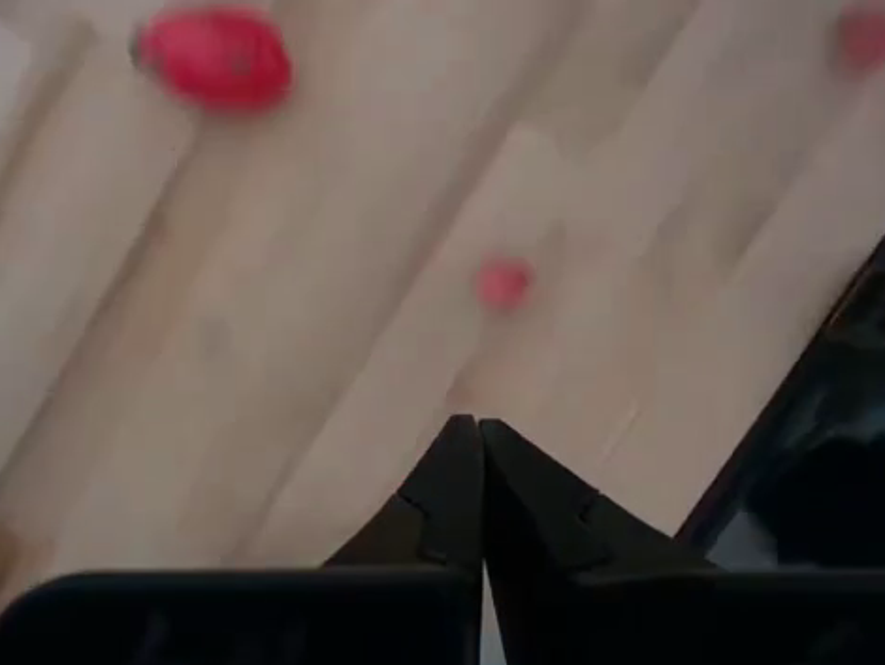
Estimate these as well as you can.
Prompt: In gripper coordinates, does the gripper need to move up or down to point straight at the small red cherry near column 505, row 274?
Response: In the tool frame, pointing straight at the small red cherry near column 505, row 274 requires the gripper to move down.

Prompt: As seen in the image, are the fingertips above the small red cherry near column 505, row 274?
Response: No.

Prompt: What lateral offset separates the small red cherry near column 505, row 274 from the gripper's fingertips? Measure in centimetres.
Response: Taken left-right from the claw, the small red cherry near column 505, row 274 is located 3.4cm right.

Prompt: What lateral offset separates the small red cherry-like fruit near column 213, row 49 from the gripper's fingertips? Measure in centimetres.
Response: Taken left-right from the claw, the small red cherry-like fruit near column 213, row 49 is located 10.4cm left.

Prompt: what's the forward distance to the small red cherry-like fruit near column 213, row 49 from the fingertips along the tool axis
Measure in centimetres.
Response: The forward distance from the fingertips along the gripper's axis to the small red cherry-like fruit near column 213, row 49 is 20.5cm.

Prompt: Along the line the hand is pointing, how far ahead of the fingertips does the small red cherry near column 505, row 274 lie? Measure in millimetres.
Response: Measured along the approach axis, the fingertips are short of the small red cherry near column 505, row 274 by 223mm.

